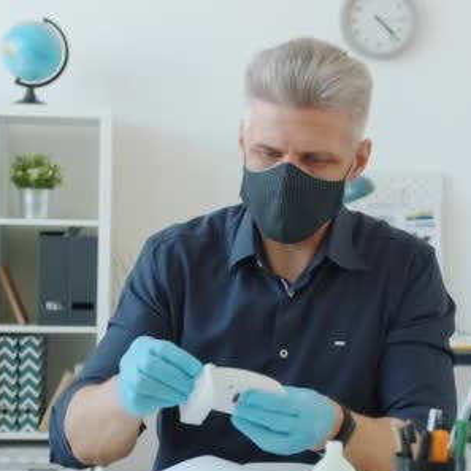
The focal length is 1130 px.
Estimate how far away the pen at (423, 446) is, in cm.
112.5
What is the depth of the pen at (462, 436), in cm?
113.2
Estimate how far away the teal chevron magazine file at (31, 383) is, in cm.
369.3
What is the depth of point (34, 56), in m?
3.727
